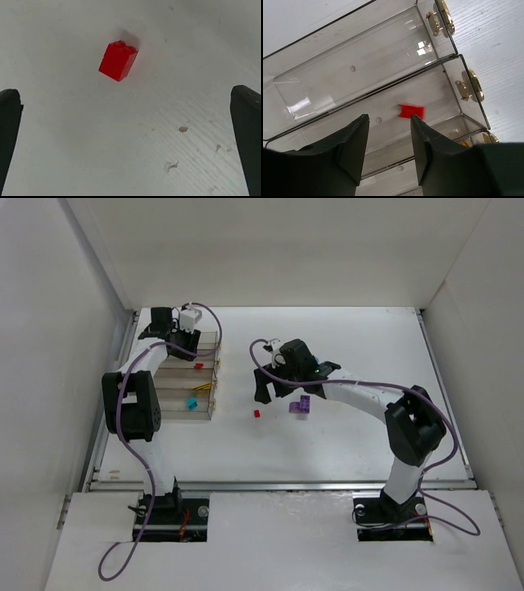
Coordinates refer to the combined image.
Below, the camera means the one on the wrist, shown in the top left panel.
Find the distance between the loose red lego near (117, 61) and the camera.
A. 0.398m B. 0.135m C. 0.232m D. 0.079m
C. 0.232m

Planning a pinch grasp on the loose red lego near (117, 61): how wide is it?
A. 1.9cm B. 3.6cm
A. 1.9cm

